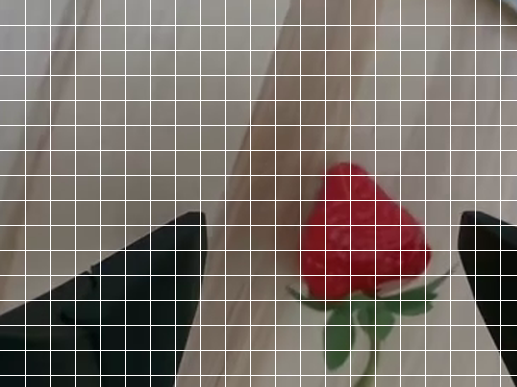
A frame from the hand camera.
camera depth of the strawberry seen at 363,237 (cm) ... 10
